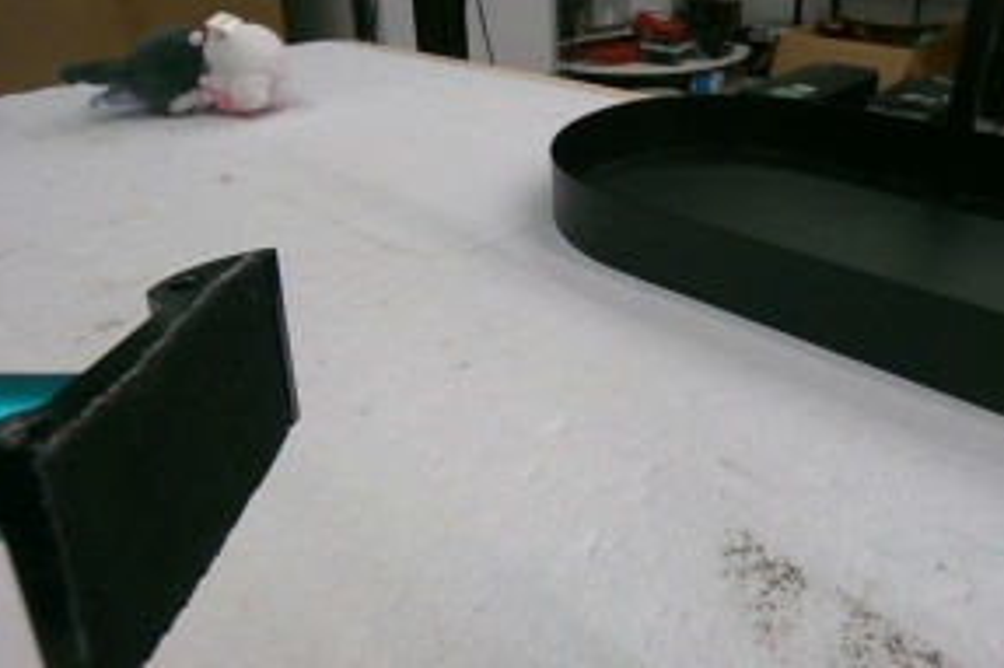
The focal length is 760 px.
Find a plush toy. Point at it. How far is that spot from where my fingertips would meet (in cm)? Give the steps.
Where the fingertips would meet: at (629, 292), depth ≈ 11.2 cm
Plush toy: at (243, 47), depth ≈ 48.5 cm
Forward = object depth - fingertip depth = 48.5 - 11.2 = 37.3 cm
Right of the fingertips ≈ -21.7 cm
Down from the fingertips ≈ -13.5 cm
Total distance = √(forward² + right² + down²) = √(37.3² + (-21.7)² + (-13.5)²) = 45.2 cm
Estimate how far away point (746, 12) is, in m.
3.411
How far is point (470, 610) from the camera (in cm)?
15.4
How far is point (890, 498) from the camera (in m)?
0.178
